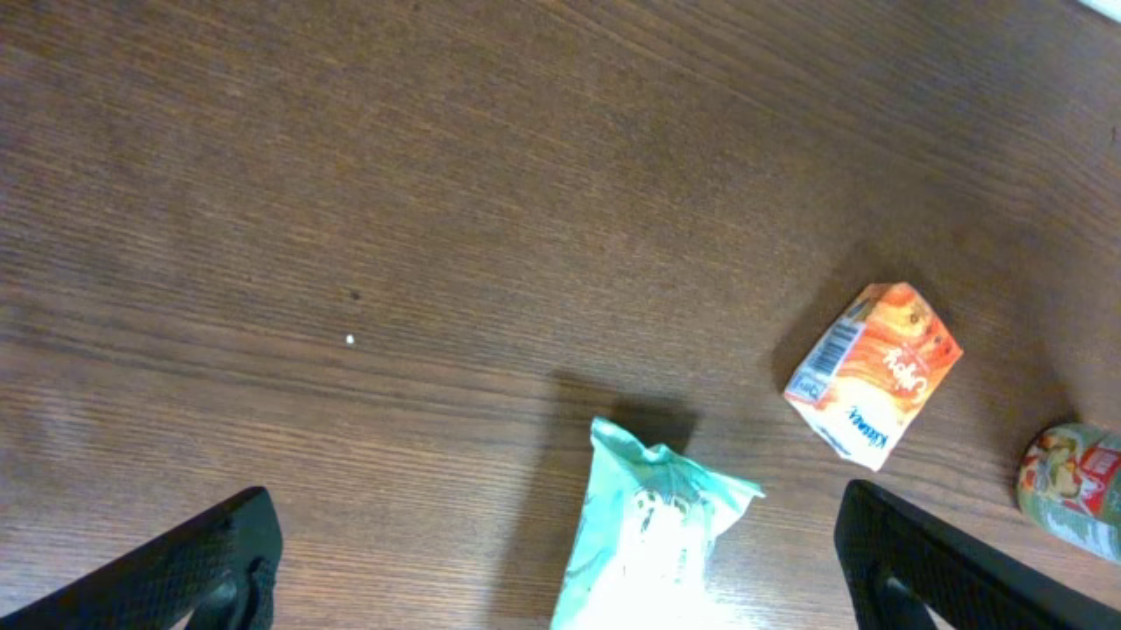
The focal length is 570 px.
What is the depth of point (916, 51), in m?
0.27
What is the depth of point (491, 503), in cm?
23.9
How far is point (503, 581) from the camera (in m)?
0.25
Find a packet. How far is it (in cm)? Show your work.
Location: (878, 364)
Edge pixels: (823, 438), (925, 302)
Size in pixels = √((925 − 823)² + (438 − 302)²) = 170 px
True size ≈ 8.0 cm
Depth = focal length × true size / size in pixels = 570 × 8.0 / 170 = 26.8 cm
